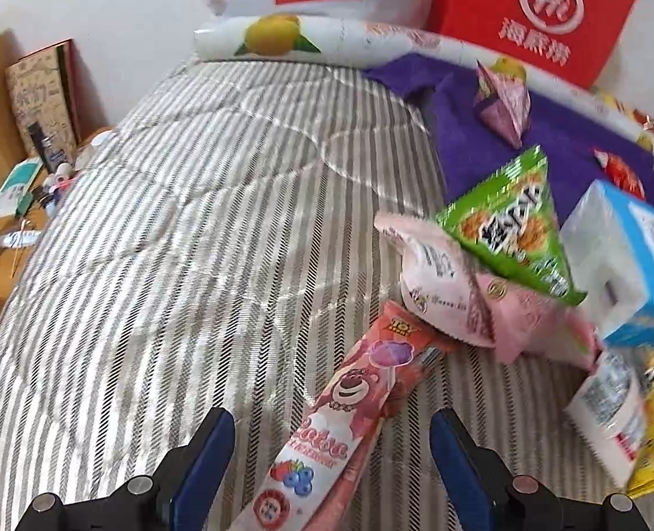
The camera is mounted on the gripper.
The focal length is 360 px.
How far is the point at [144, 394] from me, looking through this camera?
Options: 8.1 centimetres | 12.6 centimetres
12.6 centimetres

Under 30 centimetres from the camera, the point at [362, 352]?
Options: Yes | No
Yes

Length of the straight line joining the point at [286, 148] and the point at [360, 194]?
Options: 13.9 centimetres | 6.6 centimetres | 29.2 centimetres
6.6 centimetres

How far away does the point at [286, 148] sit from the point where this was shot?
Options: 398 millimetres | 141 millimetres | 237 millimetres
237 millimetres

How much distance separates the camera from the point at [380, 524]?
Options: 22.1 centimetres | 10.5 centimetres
10.5 centimetres

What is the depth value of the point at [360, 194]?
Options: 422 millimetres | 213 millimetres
213 millimetres

